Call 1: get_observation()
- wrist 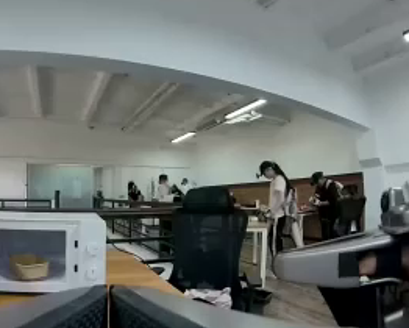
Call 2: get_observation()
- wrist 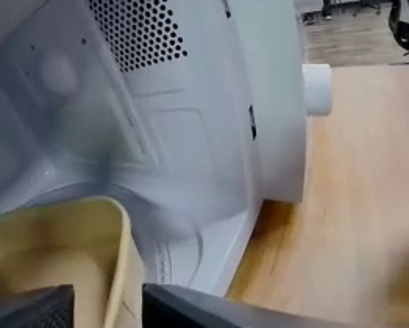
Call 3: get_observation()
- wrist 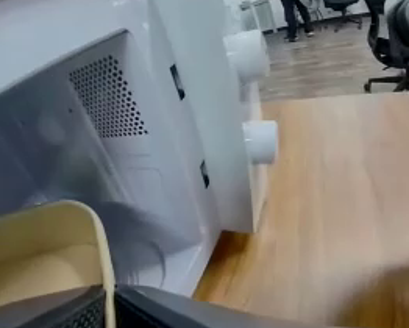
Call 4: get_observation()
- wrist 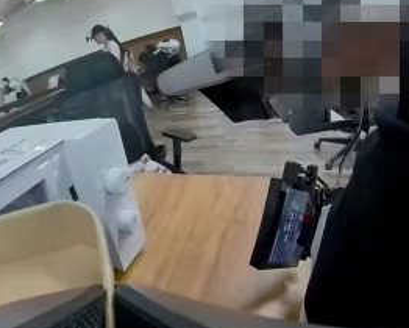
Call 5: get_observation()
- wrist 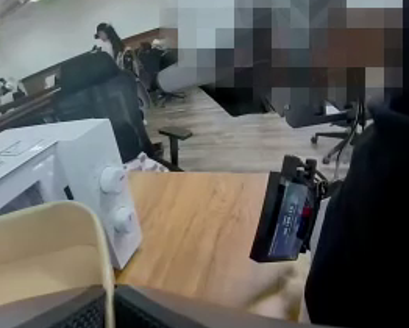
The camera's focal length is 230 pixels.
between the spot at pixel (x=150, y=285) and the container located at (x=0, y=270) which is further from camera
The spot at pixel (x=150, y=285).
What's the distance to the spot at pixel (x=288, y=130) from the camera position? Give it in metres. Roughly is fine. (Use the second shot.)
0.2 meters.
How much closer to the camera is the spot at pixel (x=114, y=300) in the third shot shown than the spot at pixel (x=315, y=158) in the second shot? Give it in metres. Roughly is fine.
0.2 meters.
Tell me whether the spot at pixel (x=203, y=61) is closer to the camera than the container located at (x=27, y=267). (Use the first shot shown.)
No.
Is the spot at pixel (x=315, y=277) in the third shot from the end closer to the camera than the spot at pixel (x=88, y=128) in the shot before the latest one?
Yes.
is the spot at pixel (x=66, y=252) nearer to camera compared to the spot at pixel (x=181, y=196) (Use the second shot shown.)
Yes.
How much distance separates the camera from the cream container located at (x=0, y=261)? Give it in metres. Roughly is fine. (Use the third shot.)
0.1 meters.
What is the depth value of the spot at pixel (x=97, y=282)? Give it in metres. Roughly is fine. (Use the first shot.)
0.6 meters.
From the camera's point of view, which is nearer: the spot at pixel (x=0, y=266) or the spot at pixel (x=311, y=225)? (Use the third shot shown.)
The spot at pixel (x=0, y=266).
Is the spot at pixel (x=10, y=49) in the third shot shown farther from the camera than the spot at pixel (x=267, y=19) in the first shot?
No.
